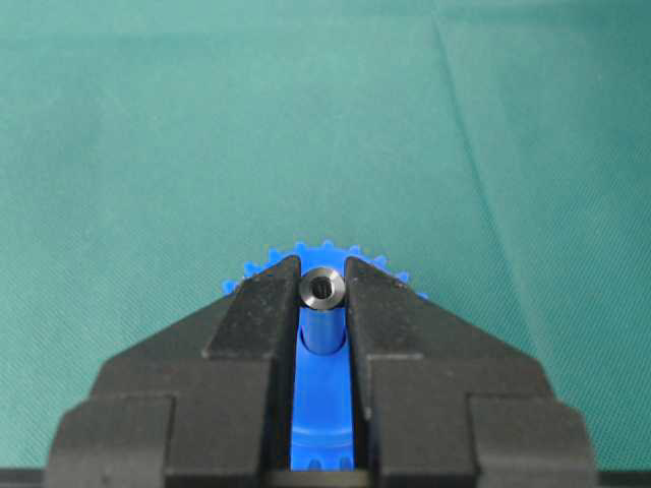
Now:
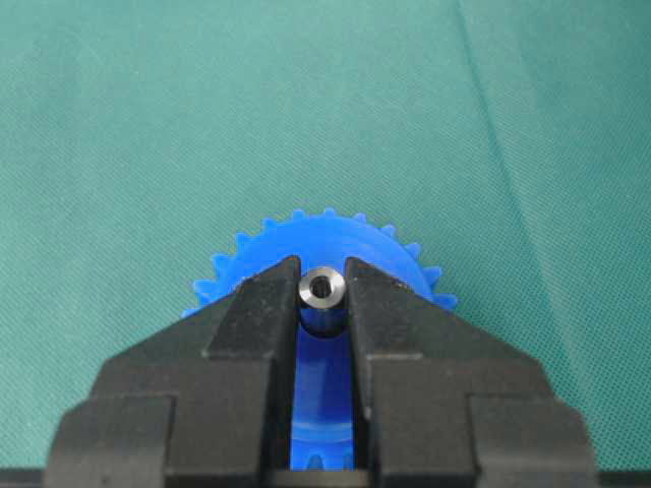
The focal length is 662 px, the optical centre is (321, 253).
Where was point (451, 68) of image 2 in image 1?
[438, 115]
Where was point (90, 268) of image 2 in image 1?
[111, 294]
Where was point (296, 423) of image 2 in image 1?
[295, 427]
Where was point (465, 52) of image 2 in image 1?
[451, 100]
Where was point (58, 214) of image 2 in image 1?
[83, 244]
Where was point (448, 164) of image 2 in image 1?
[435, 201]
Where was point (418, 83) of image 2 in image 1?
[409, 129]
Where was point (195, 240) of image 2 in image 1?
[207, 269]
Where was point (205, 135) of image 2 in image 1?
[216, 175]
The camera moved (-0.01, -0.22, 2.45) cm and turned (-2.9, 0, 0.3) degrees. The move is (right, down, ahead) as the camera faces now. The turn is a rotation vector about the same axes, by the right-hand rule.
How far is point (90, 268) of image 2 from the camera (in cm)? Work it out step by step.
Same point in image 1: (111, 294)
Lens distortion: small
Corrected for the turn = (111, 294) rotated by (2.9, 0, -0.3) degrees = (112, 262)
Disparity in x = 112 − 90 = 22 px
Pixels from centre = 112 − 321 = -209 px
Depth = (focal length × move right − pixels from centre × move ahead) ÷ disparity = (662 × (-0.01) − (-209) × 2.45) ÷ 22 = (-6.62 − (-512.05)) ÷ 22 = 505.43 ÷ 22 = 23.0 cm
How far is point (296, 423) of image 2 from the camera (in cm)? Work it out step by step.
Same point in image 1: (295, 427)
Lens distortion: small
Corrected for the turn = (295, 427) rotated by (2.9, 0, -0.3) degrees = (296, 392)
Disparity in y = 392 − 423 = -31 px
Pixels from centre = 392 − 253 = 139 px
Depth = (focal length × move down − pixels from centre × move ahead) ÷ disparity = (662 × (-0.22) − 139 × 2.45) ÷ (-31) = (-145.64 − 340.55) ÷ (-31) = -486.19 ÷ (-31) = 15.7 cm
